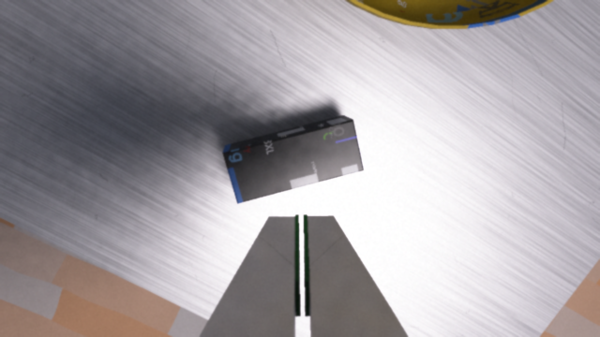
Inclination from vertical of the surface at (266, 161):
90 degrees
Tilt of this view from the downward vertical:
14 degrees
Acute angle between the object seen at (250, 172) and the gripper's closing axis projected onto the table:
13 degrees
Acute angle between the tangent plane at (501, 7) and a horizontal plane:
60 degrees
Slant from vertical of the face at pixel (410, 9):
40 degrees
